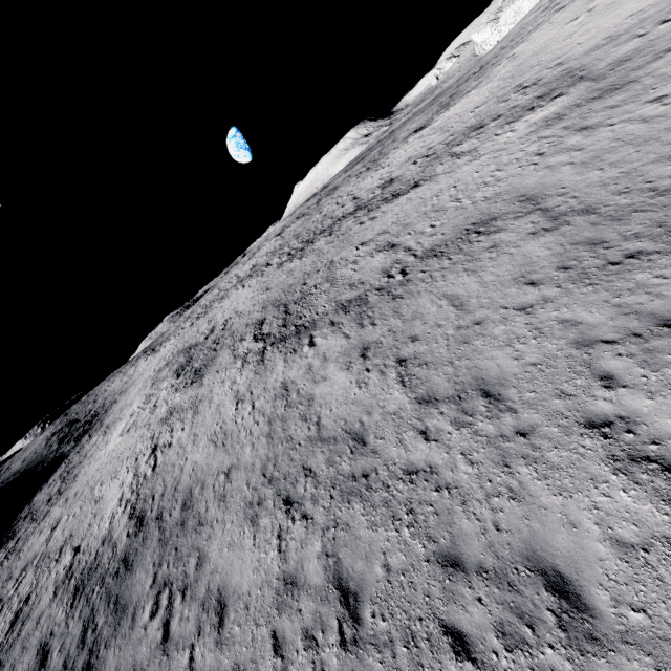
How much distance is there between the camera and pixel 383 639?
6.39 metres

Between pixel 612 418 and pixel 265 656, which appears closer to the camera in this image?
pixel 612 418

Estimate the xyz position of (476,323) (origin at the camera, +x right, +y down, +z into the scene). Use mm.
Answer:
(4518, -386, 10750)

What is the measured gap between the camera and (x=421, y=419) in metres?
9.43

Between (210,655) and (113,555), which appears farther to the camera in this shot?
(113,555)

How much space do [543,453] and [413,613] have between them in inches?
160

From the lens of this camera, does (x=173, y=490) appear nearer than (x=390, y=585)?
No

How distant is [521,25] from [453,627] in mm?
58453

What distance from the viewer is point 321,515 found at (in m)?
9.23

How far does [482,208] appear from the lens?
15.6m

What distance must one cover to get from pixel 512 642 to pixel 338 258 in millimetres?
21867

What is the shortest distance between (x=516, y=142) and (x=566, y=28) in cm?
1570

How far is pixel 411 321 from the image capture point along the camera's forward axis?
13.0 m

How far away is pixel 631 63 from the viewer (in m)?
15.5

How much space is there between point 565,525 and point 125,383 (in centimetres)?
6815

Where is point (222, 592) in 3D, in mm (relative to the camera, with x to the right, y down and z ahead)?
(-3152, 7198, 9383)

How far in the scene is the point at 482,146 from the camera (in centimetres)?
2080

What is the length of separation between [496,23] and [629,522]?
8222 cm

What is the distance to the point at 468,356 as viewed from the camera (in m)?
10.0

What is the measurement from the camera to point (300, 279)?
27.0 meters

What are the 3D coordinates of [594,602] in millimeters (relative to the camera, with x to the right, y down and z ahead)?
(3967, 4079, 5129)

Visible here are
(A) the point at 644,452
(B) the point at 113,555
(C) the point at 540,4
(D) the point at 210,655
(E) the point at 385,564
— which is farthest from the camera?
(C) the point at 540,4

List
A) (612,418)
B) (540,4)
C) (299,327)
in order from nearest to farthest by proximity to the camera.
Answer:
(612,418) → (299,327) → (540,4)
